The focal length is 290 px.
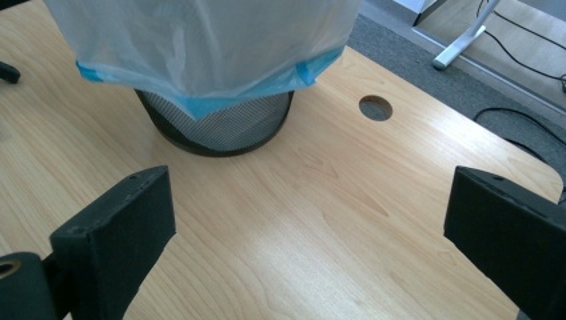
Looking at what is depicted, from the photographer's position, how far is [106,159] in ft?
1.119

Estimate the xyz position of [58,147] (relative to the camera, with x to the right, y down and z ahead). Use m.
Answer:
(-0.269, -0.015, 0.345)

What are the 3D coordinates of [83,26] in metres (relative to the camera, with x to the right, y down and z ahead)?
(-0.137, -0.092, 0.199)

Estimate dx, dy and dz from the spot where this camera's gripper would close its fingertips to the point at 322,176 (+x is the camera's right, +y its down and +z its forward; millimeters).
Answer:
(39, 14, 238)

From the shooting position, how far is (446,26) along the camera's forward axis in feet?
5.069

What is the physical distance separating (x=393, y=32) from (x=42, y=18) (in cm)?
148.5

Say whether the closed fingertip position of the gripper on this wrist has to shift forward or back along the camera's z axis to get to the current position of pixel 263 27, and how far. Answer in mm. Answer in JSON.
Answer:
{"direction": "forward", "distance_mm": 79}

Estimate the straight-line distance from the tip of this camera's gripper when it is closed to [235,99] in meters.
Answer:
0.140

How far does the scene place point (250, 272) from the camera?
28.8cm

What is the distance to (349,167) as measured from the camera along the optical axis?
0.360 metres

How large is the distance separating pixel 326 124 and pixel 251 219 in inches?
6.49

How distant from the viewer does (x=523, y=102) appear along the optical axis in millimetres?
1302

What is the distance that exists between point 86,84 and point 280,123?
278mm

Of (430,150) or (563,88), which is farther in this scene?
(563,88)

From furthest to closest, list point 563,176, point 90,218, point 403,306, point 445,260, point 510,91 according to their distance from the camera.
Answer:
1. point 510,91
2. point 563,176
3. point 445,260
4. point 403,306
5. point 90,218

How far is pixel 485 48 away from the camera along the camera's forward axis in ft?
4.848

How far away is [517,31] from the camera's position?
1572 millimetres

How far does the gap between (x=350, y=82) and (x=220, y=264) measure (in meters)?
0.315

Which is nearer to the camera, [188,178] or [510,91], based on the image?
[188,178]

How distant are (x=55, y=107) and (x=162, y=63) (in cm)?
27.1

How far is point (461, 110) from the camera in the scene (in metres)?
1.251

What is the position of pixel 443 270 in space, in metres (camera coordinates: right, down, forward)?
(0.170, 0.117, 0.304)

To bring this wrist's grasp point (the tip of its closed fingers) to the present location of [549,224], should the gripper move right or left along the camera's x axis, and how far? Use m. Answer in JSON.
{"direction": "right", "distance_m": 0.049}

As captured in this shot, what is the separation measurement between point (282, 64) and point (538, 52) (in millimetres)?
1872

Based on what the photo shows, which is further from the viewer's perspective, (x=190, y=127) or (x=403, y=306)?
(x=190, y=127)

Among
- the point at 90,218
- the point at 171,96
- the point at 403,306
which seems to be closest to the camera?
the point at 90,218

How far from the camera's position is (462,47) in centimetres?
140.7
